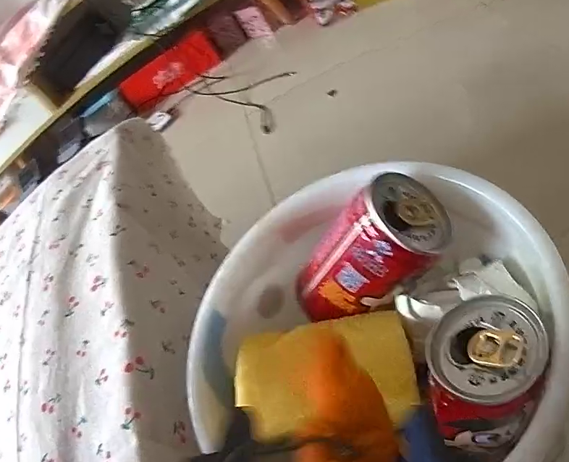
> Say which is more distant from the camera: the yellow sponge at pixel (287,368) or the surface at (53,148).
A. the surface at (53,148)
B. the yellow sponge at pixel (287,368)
A
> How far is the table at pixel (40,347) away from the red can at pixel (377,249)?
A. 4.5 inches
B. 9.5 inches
B
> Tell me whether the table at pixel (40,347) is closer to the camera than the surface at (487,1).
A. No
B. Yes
B
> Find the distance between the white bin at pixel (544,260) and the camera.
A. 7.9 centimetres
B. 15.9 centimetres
B
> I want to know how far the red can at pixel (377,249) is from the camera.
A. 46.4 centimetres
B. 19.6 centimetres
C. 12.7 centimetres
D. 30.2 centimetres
B
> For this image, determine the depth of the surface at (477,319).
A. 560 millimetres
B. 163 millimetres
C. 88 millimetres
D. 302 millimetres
B
